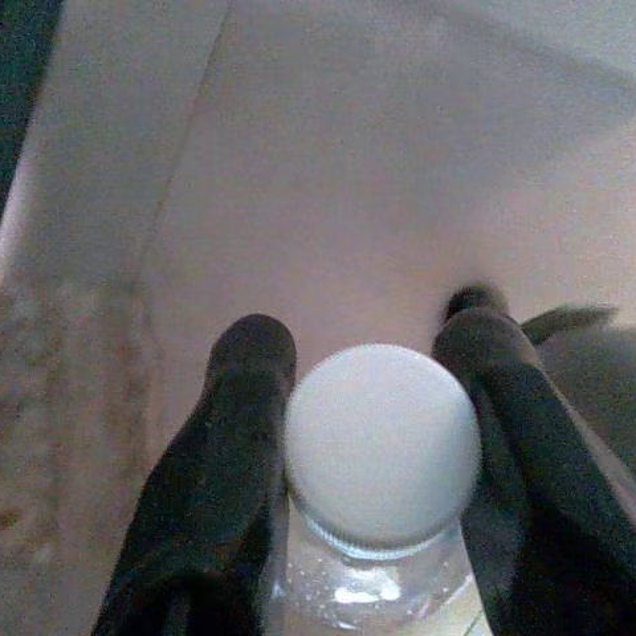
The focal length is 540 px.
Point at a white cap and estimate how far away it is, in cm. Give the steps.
Location: (382, 443)
Edges: (382, 345), (382, 549)
Apparent size = 549 - 345 = 204 px
Physical size ≈ 2.8 cm
Depth = focal length * physical size / apparent size = 540 * 2.8 / 204 = 7.4 cm
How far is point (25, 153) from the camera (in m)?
0.644
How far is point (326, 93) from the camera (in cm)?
59.6
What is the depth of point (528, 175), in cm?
57.8
